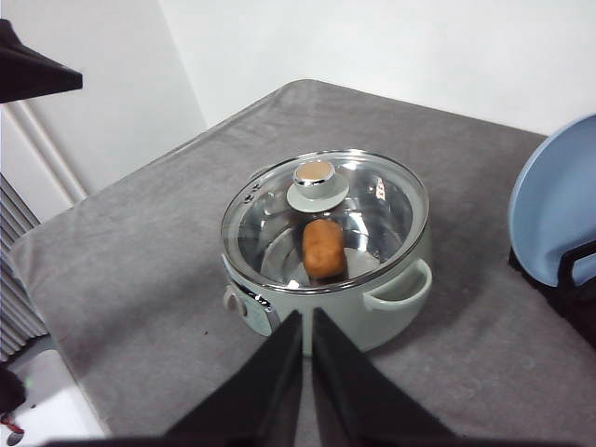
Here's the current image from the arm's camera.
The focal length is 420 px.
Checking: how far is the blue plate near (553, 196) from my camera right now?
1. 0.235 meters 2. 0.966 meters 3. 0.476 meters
3
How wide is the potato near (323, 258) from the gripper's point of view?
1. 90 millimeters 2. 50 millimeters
2
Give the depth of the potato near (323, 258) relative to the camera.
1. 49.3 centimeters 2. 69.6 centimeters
1
